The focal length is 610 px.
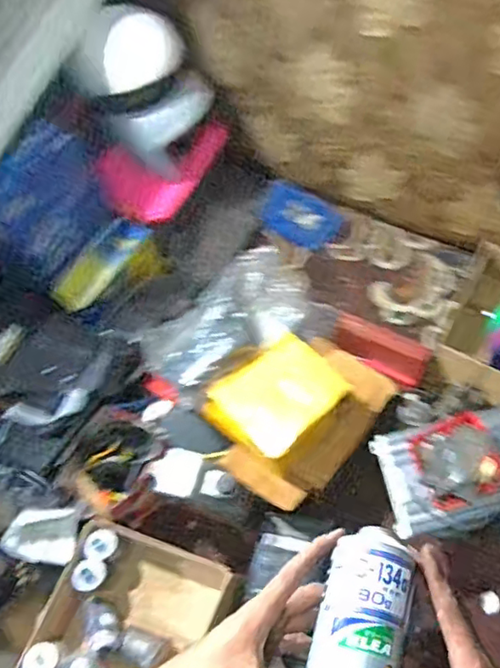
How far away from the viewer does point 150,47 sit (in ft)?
4.760

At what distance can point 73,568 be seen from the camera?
130.1cm

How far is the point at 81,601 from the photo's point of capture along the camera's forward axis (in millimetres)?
1300

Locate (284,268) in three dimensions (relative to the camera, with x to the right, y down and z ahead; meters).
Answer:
(0.104, -0.167, 1.725)

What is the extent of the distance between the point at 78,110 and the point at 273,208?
522 mm

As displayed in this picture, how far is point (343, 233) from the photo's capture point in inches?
69.05

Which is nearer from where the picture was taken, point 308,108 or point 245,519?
point 245,519

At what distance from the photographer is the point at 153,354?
135.6 centimetres

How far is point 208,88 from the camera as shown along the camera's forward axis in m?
1.532

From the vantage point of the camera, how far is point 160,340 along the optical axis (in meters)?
1.344

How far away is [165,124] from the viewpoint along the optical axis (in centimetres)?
155.9

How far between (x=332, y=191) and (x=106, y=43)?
608 millimetres

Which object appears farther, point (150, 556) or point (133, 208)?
point (133, 208)

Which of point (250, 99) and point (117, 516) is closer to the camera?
point (117, 516)

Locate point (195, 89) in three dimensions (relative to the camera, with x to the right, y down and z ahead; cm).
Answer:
(-10.9, -53.7, 154.5)

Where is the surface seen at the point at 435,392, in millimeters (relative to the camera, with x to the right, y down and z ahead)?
(438, 139, 1378)

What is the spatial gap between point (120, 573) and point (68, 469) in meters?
0.257

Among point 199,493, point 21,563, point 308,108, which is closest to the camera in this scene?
point 199,493

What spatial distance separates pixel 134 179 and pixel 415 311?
76.2cm

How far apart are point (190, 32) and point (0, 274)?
2.227 ft

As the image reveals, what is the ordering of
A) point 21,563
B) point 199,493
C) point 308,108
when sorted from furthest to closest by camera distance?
point 308,108, point 21,563, point 199,493

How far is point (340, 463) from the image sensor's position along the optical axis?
134.0 centimetres

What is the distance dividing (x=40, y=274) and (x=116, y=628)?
821 mm
